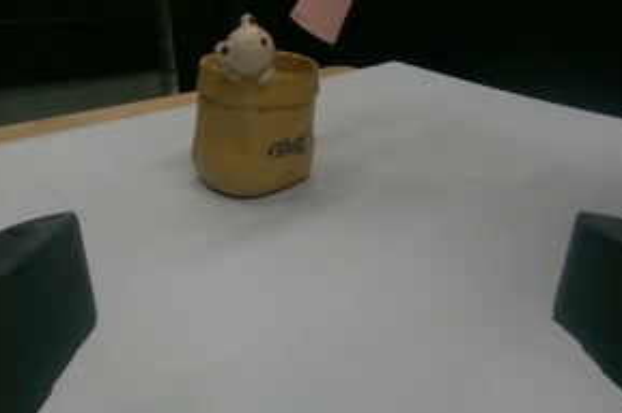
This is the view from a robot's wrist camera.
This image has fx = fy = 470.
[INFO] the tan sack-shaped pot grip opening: 0.071 m
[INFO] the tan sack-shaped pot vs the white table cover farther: The tan sack-shaped pot
